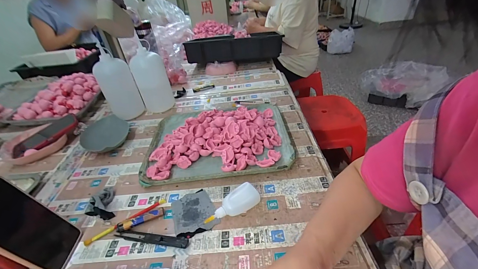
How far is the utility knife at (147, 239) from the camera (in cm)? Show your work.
Edge pixels: (116, 233), (189, 244)
True size parallel to the image plane: about 12.4 cm
Size in pixels = sqrt((189 - 116)^2 + (244 - 233)^2) = 74 px
Focal length: about 220 px
Depth = focal length * true size / size in pixels = 220 * 12.4 / 74 = 36.9 cm
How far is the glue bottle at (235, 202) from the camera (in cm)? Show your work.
Edge pixels: (204, 223), (255, 188)
True size parallel to the image plane: about 11.0 cm
Size in pixels = sqrt((255 - 204)^2 + (223 - 188)^2) = 62 px
Depth = focal length * true size / size in pixels = 220 * 11.0 / 62 = 39.0 cm
